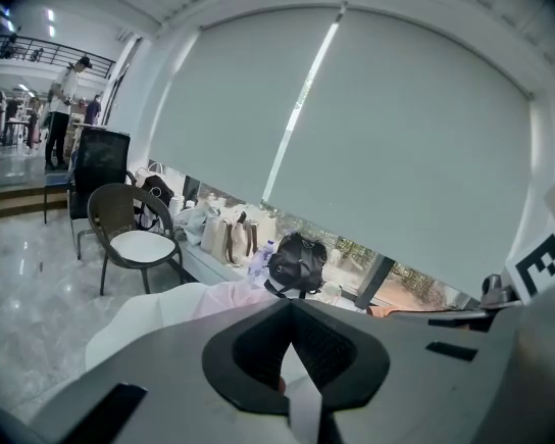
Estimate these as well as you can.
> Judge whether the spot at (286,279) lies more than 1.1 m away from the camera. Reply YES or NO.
NO
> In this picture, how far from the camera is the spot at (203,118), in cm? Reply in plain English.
From the lens, the spot at (203,118) is about 106.3 cm away.
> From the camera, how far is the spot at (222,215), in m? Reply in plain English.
The distance between the lens and the spot at (222,215) is 0.918 m.
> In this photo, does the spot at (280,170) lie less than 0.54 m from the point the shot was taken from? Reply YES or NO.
NO
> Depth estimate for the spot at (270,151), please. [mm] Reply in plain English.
The distance from the camera to the spot at (270,151) is 884 mm.
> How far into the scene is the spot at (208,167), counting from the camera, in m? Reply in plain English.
The range from the camera to the spot at (208,167) is 1.083 m.
